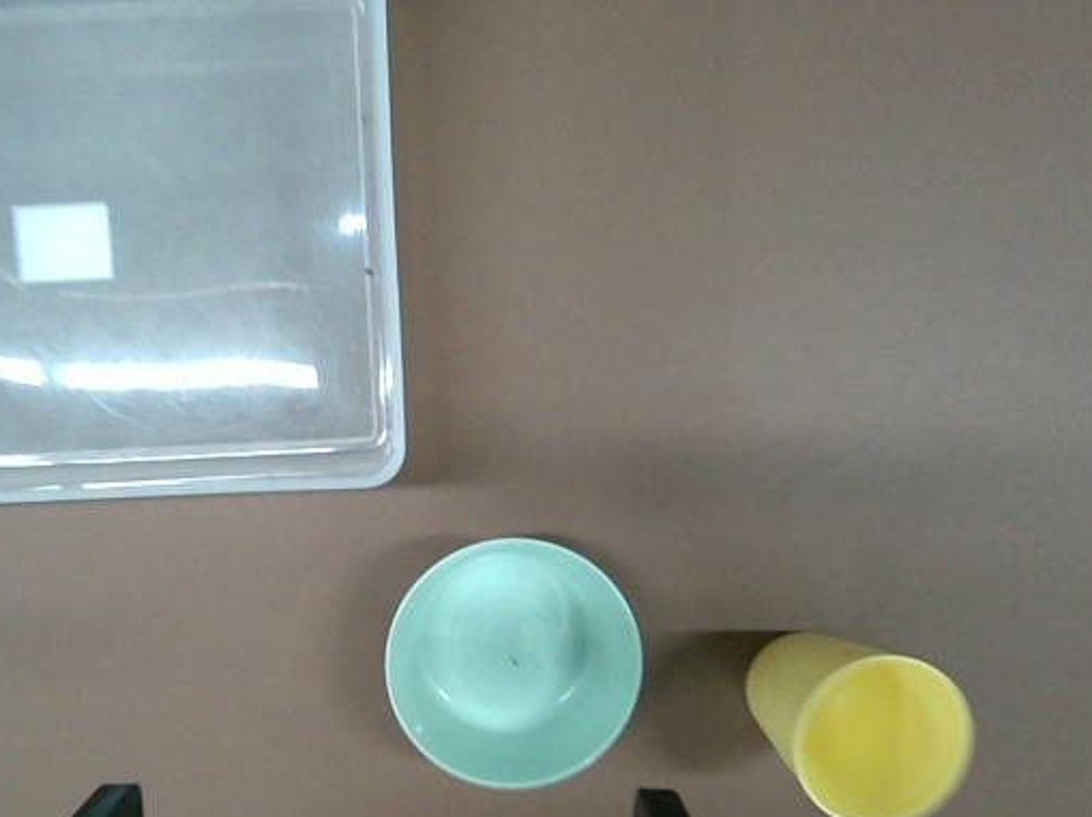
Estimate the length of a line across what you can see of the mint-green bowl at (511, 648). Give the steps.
Physical size ≈ 12.2 cm
Opposite edges: (387, 663), (642, 663)
Apparent size = 642 − 387 = 255 px
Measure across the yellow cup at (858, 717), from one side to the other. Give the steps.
Physical size ≈ 7.6 cm
Opposite edges: (832, 815), (877, 650)
Apparent size = √((877 − 832)² + (815 − 650)²) = 171 px
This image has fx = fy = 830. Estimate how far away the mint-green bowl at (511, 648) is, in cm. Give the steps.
Depth = focal length × physical size ÷ apparent size = 830 × 12.2 ÷ 255 = 39.7 cm
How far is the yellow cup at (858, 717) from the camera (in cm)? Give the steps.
Depth = focal length × physical size ÷ apparent size = 830 × 7.6 ÷ 171 = 36.9 cm
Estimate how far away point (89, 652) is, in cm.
42.6
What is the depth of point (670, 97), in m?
0.399
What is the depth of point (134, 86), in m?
0.394
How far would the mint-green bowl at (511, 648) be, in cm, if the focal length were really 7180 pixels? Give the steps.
Depth = focal length × physical size ÷ apparent size = 7180 × 12.2 ÷ 255 = 343.5 cm
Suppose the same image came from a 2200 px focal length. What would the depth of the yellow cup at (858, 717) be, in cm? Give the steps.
Depth = focal length × physical size ÷ apparent size = 2200 × 7.6 ÷ 171 = 97.8 cm
